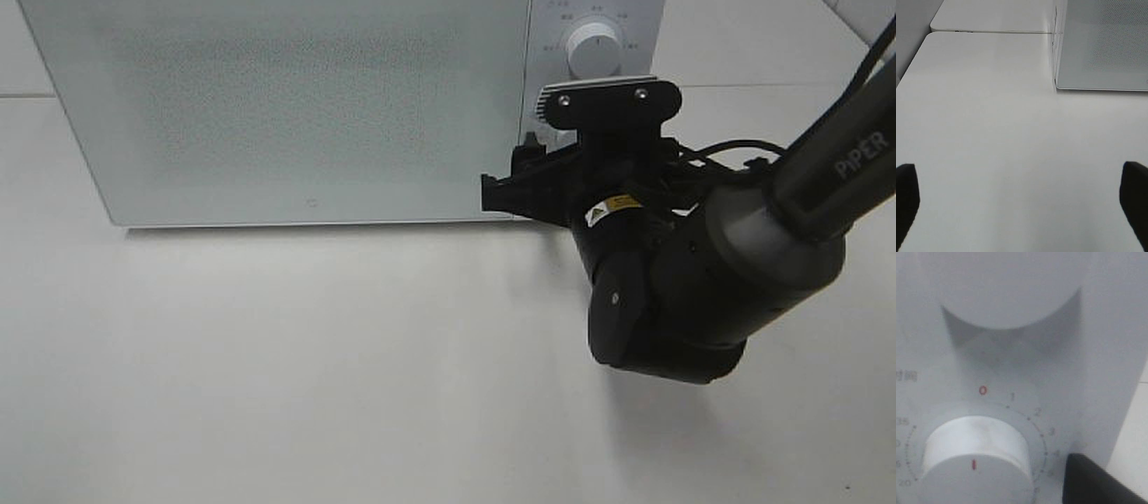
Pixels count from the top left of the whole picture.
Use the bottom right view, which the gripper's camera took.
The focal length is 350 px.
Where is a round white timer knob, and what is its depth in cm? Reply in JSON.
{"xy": [977, 470], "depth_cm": 10.5}
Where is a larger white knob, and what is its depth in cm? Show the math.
Location: (1000, 278)
Opposite edges: (928, 279), (1082, 279)
Size in pixels = 1082 - 928 = 154 px
Physical size ~ 3.3 cm
Depth = focal length * physical size / size in pixels = 350 * 3.3 / 154 = 7.5 cm
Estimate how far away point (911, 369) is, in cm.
10.4
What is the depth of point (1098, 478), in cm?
10.1
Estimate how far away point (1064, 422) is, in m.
0.12
